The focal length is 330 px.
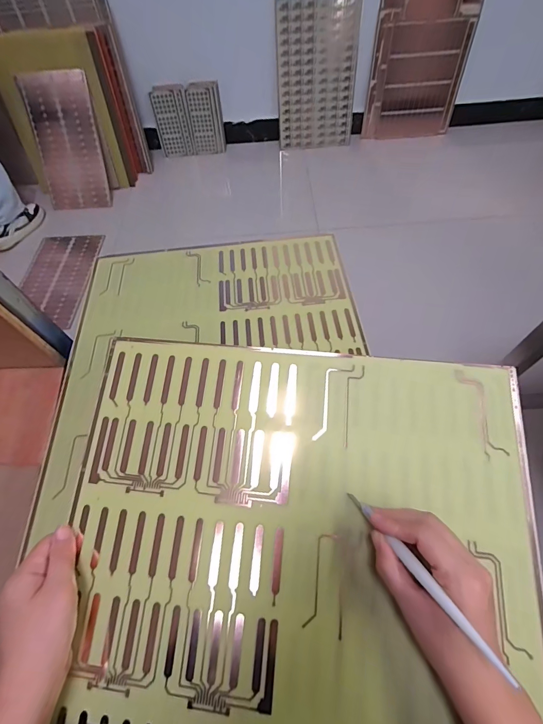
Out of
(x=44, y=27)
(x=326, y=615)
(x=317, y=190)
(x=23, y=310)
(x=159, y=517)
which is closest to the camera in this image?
(x=326, y=615)

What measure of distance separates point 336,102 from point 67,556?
6.085 ft

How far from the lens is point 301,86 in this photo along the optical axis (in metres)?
1.450

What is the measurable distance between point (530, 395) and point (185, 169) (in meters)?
1.737

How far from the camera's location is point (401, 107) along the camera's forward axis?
1.516 m

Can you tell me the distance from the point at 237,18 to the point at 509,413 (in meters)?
2.161

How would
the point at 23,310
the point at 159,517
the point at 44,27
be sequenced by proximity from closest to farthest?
the point at 159,517
the point at 23,310
the point at 44,27

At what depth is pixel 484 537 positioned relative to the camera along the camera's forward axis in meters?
0.301

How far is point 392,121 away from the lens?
1565mm

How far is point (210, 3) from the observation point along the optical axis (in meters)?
1.542

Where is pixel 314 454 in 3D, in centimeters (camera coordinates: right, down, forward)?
(4.2, 9.2, 33.1)

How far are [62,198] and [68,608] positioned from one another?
169.3cm

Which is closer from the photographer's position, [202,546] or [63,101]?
[202,546]

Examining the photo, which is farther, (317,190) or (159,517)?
(317,190)

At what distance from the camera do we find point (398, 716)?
0.269 m

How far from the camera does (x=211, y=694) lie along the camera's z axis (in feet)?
0.922

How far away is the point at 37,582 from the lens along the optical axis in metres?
0.289

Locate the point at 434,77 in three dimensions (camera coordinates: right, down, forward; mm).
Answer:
(699, -1220, 1432)

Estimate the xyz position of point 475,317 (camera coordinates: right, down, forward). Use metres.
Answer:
(1.024, -0.223, 1.675)

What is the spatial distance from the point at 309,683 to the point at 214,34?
231.2 cm

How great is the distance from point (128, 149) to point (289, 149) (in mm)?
745

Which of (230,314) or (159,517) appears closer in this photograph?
(159,517)

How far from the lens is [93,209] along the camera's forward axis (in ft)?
4.934
